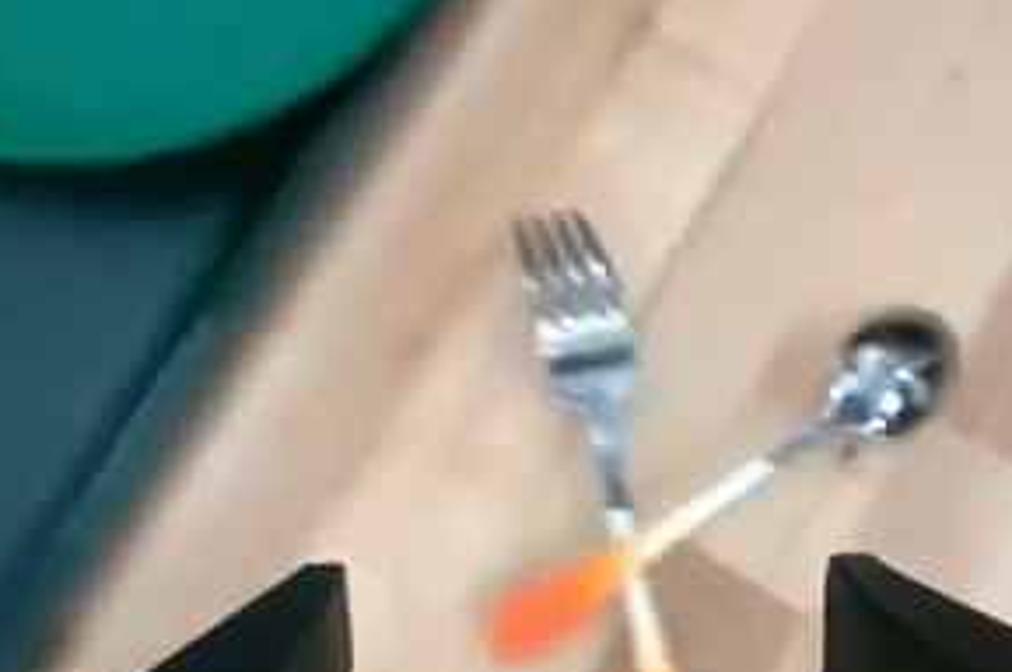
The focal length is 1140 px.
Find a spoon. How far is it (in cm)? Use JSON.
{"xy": [880, 397], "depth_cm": 34.1}
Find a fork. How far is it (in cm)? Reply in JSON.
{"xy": [572, 281], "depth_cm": 33.2}
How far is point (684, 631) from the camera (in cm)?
34.2
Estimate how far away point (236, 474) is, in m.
0.335
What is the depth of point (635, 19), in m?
0.355
